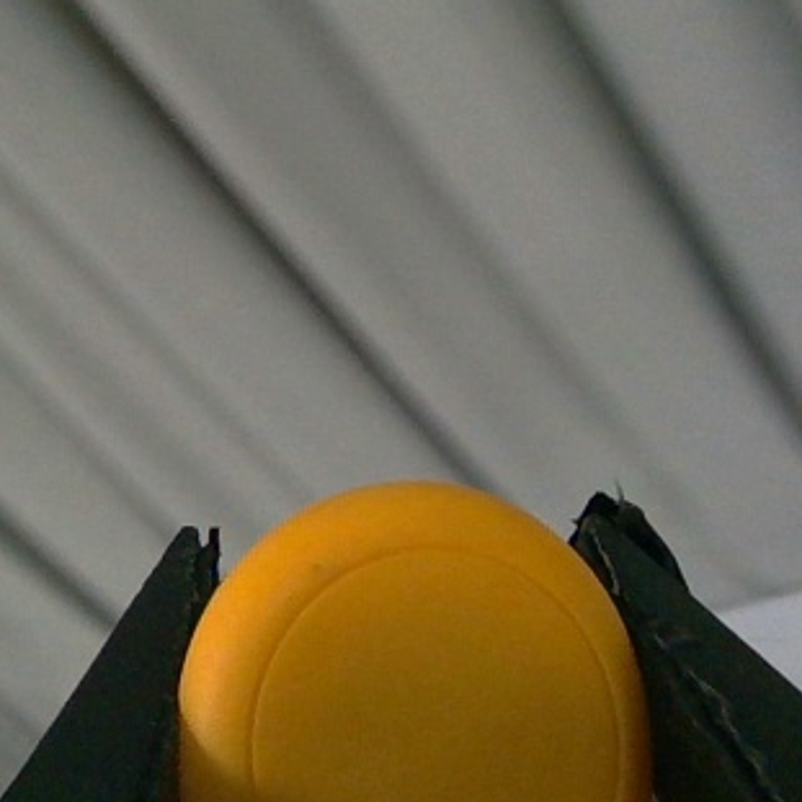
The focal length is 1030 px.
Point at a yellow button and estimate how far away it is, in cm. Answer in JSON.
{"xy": [416, 731], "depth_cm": 7.4}
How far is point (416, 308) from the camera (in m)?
0.509
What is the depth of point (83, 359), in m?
0.617
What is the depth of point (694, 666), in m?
0.076
